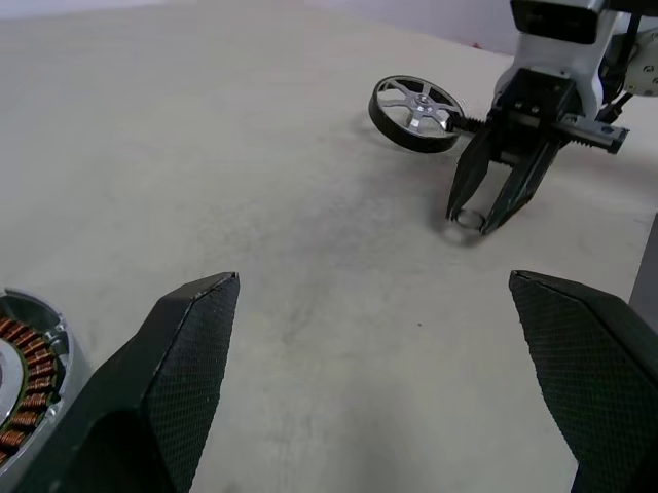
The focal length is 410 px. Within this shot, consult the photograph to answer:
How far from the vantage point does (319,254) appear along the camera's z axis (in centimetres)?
23.9

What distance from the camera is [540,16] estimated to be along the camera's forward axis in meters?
0.218

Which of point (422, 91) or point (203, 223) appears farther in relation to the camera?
point (422, 91)

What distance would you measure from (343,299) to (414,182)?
13.0 centimetres

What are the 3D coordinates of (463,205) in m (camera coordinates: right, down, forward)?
(0.088, -0.029, 0.265)

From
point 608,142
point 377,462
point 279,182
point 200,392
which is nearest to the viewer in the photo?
point 200,392

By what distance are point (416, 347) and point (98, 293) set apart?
6.21 inches

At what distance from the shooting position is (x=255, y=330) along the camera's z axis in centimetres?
19.5

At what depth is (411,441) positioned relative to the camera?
160mm

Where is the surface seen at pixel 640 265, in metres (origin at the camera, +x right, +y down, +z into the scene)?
(0.200, 0.010, 0.258)

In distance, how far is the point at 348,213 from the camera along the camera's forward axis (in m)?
0.270

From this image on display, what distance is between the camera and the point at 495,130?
0.844 feet

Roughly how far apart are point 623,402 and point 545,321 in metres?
0.025

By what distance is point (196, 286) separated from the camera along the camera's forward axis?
8.6 centimetres

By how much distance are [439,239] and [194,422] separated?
0.209 m

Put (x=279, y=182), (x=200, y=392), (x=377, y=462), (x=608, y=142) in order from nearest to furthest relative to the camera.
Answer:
1. (x=200, y=392)
2. (x=377, y=462)
3. (x=608, y=142)
4. (x=279, y=182)

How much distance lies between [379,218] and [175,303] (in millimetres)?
207

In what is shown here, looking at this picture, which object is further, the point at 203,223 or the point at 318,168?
the point at 318,168

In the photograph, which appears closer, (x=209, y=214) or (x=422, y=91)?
(x=209, y=214)

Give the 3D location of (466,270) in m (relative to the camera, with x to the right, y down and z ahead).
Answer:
(0.080, 0.012, 0.238)

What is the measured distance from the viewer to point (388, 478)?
14.8cm

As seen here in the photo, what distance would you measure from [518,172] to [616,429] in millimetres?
205

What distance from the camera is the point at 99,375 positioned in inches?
2.35
